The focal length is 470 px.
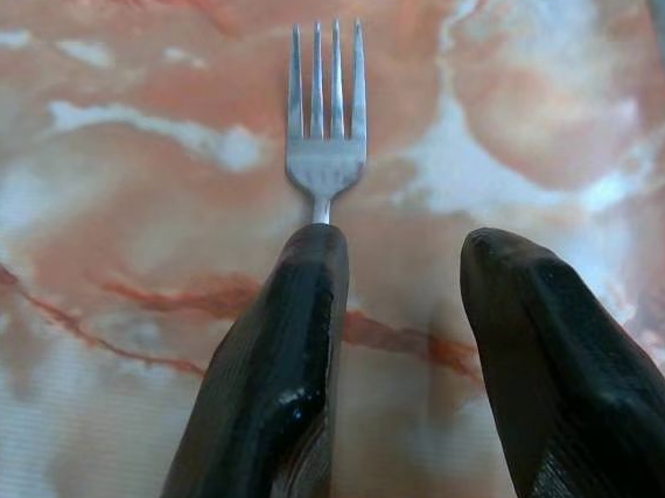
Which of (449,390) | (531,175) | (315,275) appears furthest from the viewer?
(531,175)

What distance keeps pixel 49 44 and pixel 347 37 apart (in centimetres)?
10.5

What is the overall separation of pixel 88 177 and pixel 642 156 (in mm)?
165

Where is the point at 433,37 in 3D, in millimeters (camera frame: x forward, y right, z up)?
(156, 34, 71)

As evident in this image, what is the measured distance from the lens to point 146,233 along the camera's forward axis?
0.437 ft

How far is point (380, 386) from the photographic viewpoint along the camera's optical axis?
113mm

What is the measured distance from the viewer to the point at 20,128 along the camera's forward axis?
0.495ft

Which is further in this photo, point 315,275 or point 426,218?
point 426,218

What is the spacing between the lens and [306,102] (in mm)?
147

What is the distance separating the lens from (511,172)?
0.133 m

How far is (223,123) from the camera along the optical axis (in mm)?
147

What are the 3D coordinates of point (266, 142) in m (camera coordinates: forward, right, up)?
(0.143, -0.020, 0.032)

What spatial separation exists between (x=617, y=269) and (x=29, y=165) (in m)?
0.173

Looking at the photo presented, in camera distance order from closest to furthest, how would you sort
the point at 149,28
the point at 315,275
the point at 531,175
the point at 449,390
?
the point at 315,275 → the point at 449,390 → the point at 531,175 → the point at 149,28

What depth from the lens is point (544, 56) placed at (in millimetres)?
152

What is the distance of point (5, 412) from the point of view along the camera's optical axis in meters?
0.117

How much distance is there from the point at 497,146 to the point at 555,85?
33 millimetres

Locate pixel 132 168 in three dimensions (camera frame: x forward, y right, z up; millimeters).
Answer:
(142, -61, 24)

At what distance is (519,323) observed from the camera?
72mm

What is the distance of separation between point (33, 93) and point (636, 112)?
0.195 m

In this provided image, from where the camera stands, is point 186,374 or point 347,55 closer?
point 186,374

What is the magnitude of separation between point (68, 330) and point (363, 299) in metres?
0.078

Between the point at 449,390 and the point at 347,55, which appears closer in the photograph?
the point at 449,390
